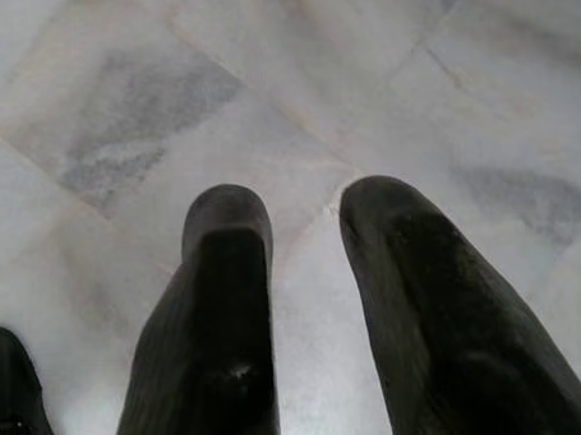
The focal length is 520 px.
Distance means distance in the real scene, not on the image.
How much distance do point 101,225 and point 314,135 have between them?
0.30 m

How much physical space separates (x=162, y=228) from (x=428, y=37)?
0.45m

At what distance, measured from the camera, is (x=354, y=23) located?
0.71 m

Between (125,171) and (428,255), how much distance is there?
24.95 inches

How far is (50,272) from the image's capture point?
634mm

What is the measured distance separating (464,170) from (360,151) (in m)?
0.14

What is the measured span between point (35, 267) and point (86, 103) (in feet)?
0.73

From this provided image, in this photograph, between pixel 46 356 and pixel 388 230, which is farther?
pixel 46 356

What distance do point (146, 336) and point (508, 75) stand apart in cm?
77.3

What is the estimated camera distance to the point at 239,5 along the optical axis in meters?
0.69

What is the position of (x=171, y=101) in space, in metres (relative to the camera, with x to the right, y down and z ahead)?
(-0.159, -0.156, 0.670)

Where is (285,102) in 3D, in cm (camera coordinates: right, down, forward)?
(-0.8, -15.6, 69.1)

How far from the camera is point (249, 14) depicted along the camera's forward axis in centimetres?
69.3

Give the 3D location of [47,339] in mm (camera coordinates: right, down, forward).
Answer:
(-305, 154, 628)

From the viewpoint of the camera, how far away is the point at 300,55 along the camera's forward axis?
69.9 cm

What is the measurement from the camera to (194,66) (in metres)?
0.68

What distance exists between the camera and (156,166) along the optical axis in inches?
26.01

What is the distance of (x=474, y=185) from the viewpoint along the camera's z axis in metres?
0.71

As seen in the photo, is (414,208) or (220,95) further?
(220,95)

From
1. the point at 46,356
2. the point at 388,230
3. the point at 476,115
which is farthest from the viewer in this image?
the point at 476,115

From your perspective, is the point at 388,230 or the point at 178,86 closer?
the point at 388,230

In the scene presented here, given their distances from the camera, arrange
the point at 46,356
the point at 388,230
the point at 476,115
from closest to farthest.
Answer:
the point at 388,230
the point at 46,356
the point at 476,115

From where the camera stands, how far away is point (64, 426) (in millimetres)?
624
